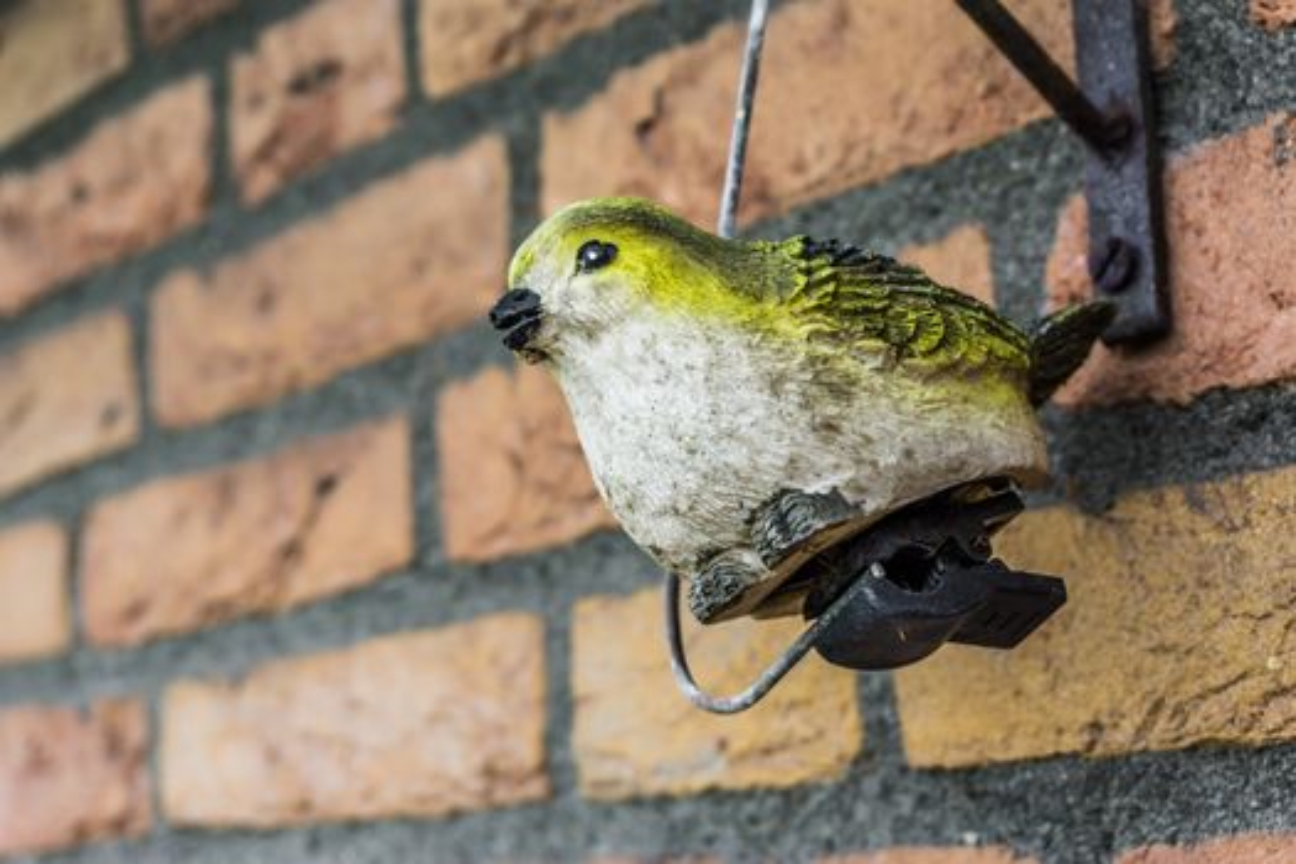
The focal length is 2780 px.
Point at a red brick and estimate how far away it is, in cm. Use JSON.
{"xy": [364, 731], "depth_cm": 106.6}
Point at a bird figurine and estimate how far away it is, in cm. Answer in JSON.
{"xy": [771, 386], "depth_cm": 71.7}
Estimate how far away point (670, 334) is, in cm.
72.2
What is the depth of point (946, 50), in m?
0.898
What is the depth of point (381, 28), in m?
1.120
